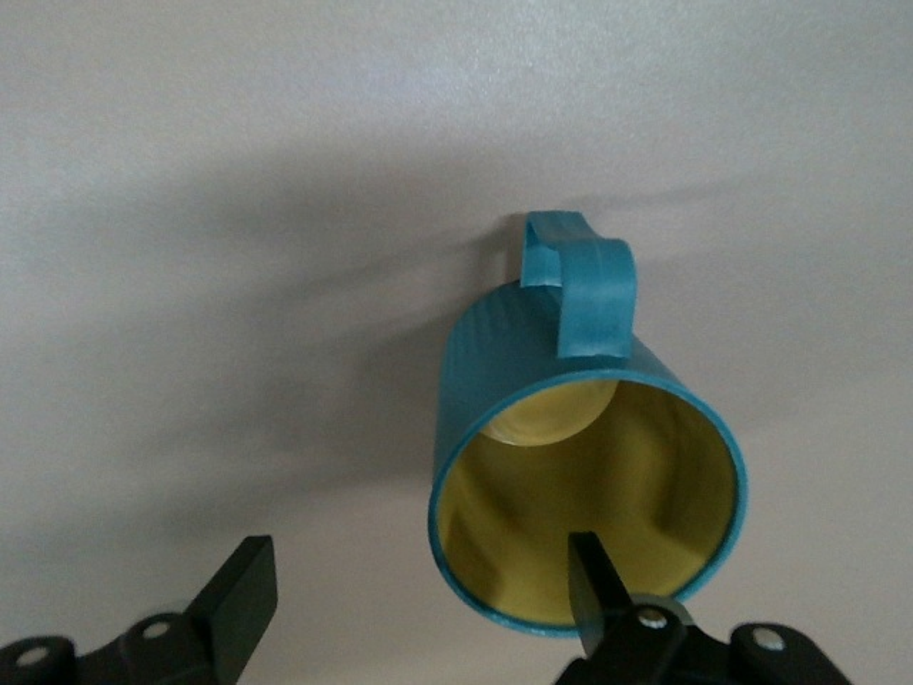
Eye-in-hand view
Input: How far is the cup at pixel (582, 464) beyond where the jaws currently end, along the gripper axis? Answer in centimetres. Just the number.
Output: 5.4
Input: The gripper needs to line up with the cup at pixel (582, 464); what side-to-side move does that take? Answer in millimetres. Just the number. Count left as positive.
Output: -60
